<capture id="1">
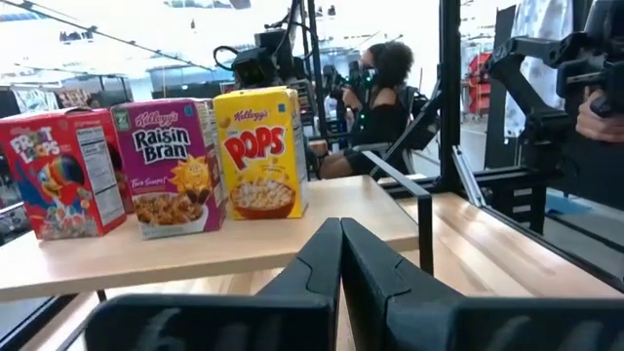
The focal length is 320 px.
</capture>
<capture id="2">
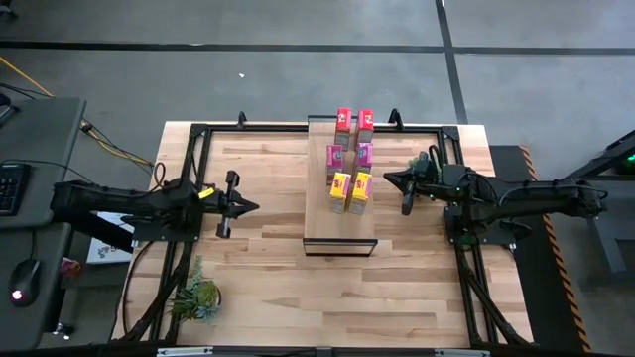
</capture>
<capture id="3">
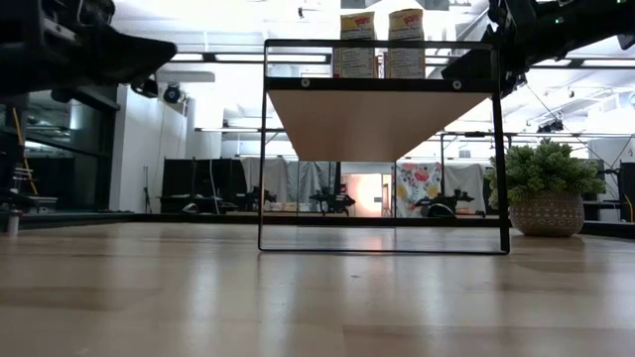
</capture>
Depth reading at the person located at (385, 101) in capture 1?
about 190.4 cm
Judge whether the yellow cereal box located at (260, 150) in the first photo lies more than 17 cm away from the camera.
yes
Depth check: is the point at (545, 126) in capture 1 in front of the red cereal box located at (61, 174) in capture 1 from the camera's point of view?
no
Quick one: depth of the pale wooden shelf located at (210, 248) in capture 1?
about 26.7 cm
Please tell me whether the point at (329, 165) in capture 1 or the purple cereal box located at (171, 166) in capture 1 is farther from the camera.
the point at (329, 165) in capture 1
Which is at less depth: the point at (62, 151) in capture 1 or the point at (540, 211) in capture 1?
the point at (62, 151) in capture 1
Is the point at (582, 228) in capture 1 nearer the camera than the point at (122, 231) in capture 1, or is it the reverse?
the point at (122, 231) in capture 1
